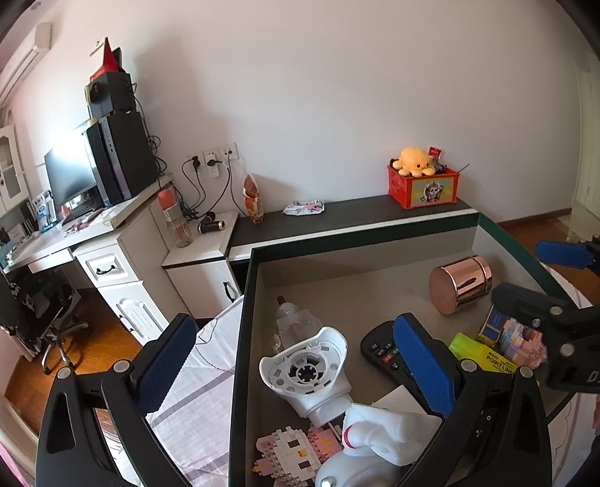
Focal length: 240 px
Would you say the spot at pixel (371,279) sits under 20 cm away from the camera?
Answer:
nope
depth from camera for the spot at pixel (237,294)
Use a full sentence.
Answer:
The distance between the lens and the spot at pixel (237,294) is 98.5 cm.
At what distance from the camera does the spot at pixel (183,219) appear? Use a full sentence.
Answer:
From the viewpoint of this photo, the spot at pixel (183,219) is 93.8 cm away.
Which is closest to the camera between the spot at pixel (199,87) and the spot at pixel (438,139)? Use a full sentence.
Answer:
Of the spot at pixel (199,87) and the spot at pixel (438,139), the lower depth value goes to the spot at pixel (199,87).
Tell me which of the spot at pixel (416,344) and the spot at pixel (320,427) is more distant from the lens. Use a full sentence.
Answer:
Of the spot at pixel (416,344) and the spot at pixel (320,427), the more remote from the camera is the spot at pixel (320,427).
